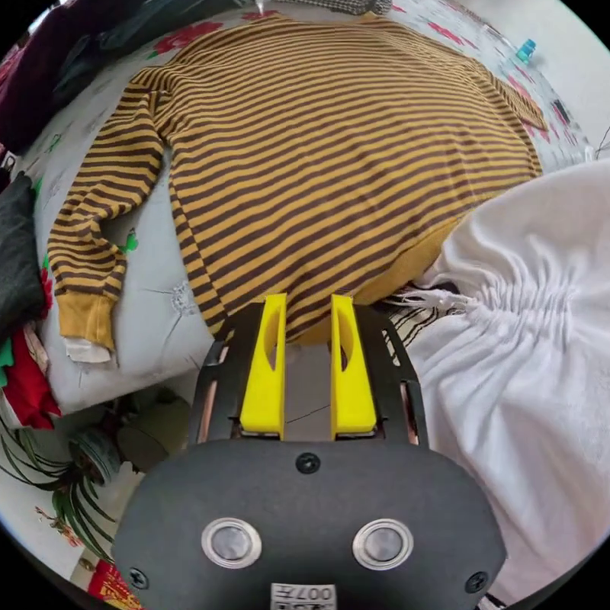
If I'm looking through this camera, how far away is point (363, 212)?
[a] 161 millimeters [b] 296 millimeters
[a]
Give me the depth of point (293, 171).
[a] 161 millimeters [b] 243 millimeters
[a]
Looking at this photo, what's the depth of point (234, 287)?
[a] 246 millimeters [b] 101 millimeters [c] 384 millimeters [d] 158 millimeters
[d]
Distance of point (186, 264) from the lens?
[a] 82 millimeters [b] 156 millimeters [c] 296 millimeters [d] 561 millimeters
[b]
